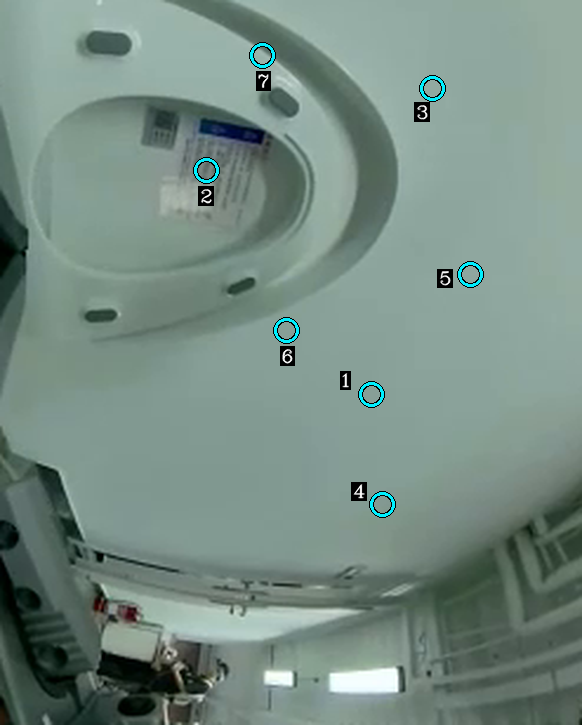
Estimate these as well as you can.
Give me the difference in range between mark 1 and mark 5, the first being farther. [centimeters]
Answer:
20.9cm
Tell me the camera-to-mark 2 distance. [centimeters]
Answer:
36.5cm
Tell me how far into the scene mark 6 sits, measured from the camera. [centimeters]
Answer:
67.5cm
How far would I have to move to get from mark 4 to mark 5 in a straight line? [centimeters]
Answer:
90.0cm
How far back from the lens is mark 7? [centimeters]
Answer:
24.6cm
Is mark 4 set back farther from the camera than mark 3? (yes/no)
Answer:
Yes
